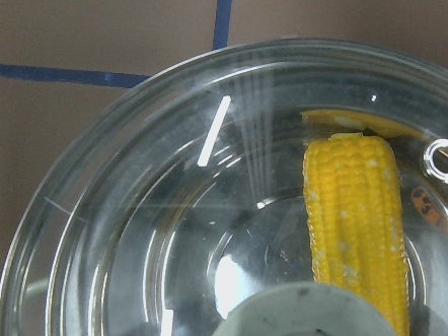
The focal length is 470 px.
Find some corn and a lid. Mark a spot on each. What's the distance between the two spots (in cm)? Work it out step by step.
Corn: at (352, 193), depth ≈ 23.2 cm
Lid: at (167, 217), depth ≈ 25.4 cm
Difference across the image ≈ 9.6 cm
Depth difference = 25.4 - 23.2 = 2.2 cm
Straight-line distance = √(difference across the image² + depth difference²) = √(9.6² + 2.2²) = 9.8 cm
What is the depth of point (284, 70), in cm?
20.0
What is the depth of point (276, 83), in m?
0.204
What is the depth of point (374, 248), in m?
0.234
